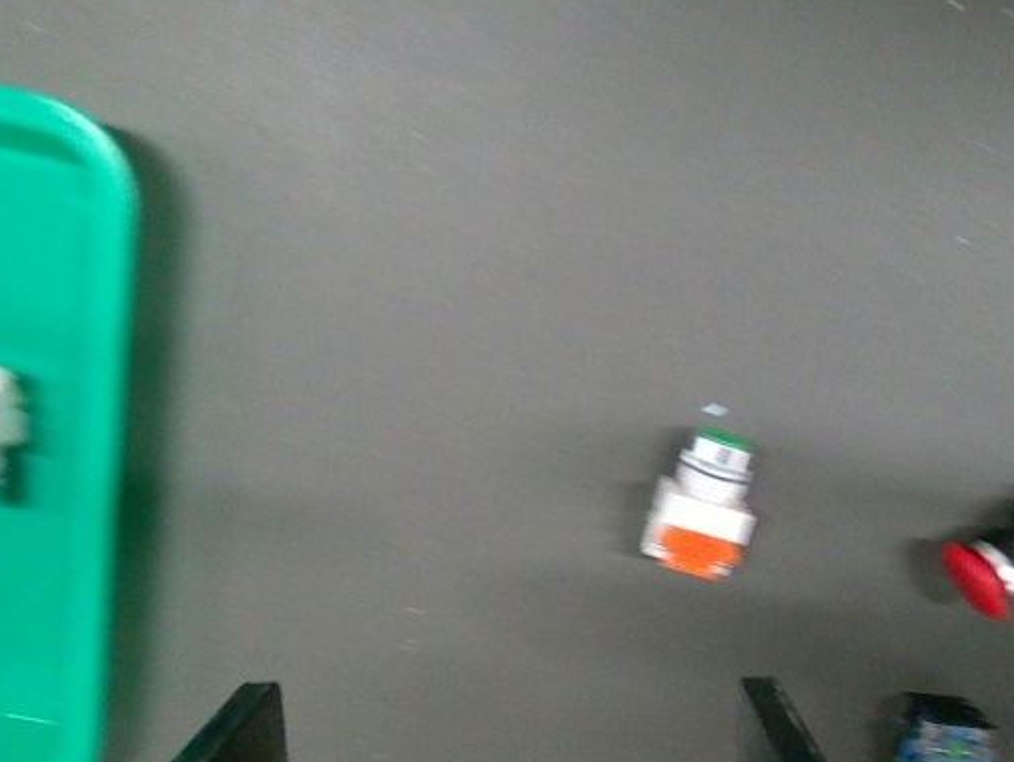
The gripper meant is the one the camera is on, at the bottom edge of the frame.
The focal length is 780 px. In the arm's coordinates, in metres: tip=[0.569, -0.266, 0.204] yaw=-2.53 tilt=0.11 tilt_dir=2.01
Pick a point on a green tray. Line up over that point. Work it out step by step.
Green tray: at (25, 187)
Going straight down, the gripper lands at: (550, 480)
Offset right in the image ≈ -0.229 m
Offset up in the image ≈ 0.139 m
Image right, in the arm's axes = (cos(yaw), sin(yaw)) = (cos(-2.53), sin(-2.53)) = (-0.819, -0.574)
Image up, in the arm's axes = (-sin(yaw), cos(yaw)) = (0.574, -0.819)
Move = offset right × image right + offset up × image up = -0.229 × (-0.819, -0.574) + 0.139 × (0.574, -0.819) = (0.267, 0.018) m
New position = tip + move = (0.569, -0.266) + (0.267, 0.018) = (0.836, -0.248) m
Length of the move = √(0.267² + 0.018²) = 0.268 m
Lined up to begin with (within 0.02 m)? 0.268 ≥ 0.02, so no
